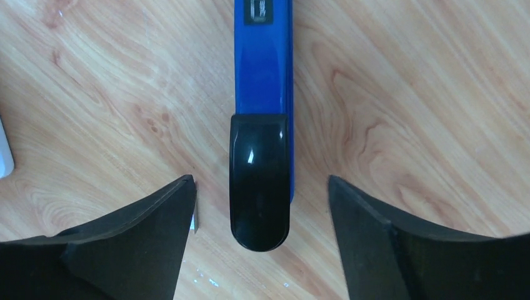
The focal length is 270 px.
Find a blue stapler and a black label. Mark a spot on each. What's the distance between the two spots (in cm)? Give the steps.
Blue stapler: at (262, 124), depth ≈ 11.7 cm
Black label: at (262, 18), depth ≈ 11.8 cm
Gap across the image ≈ 4.7 cm
Depth gap = 11.8 − 11.7 = 0.1 cm
Total distance = √(gap across the image² + depth gap²) = √(4.7² + 0.1²) = 4.7 cm
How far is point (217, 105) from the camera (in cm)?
16.9
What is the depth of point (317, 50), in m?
0.16
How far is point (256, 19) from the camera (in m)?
0.12
